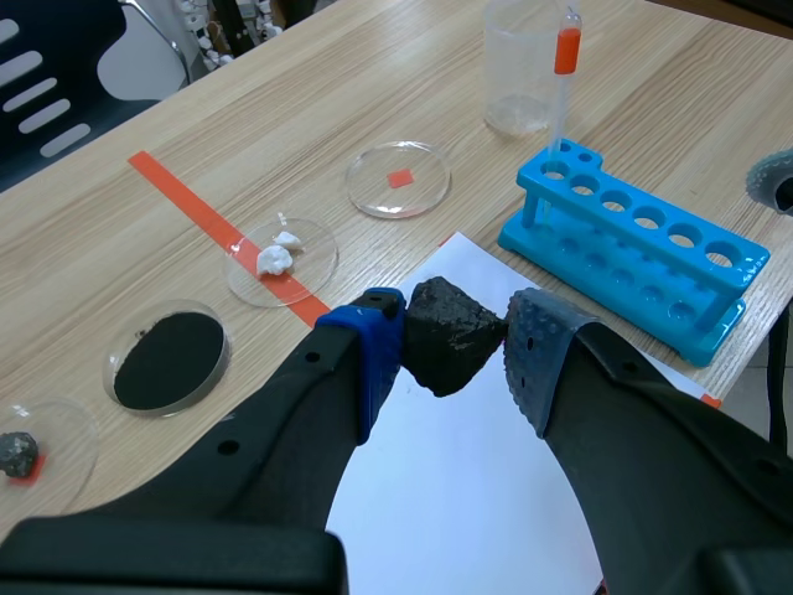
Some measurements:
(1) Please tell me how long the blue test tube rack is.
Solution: I'd say 16.2 cm.
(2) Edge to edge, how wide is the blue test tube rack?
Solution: I'd put it at 7.6 cm.
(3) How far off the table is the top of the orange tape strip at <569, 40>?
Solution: It reaches 15.4 cm.
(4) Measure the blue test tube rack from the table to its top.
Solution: It's 7.4 cm tall.
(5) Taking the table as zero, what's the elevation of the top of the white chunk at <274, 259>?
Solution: It reaches 1.6 cm.
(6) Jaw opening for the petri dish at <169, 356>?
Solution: Just about 8.9 cm.
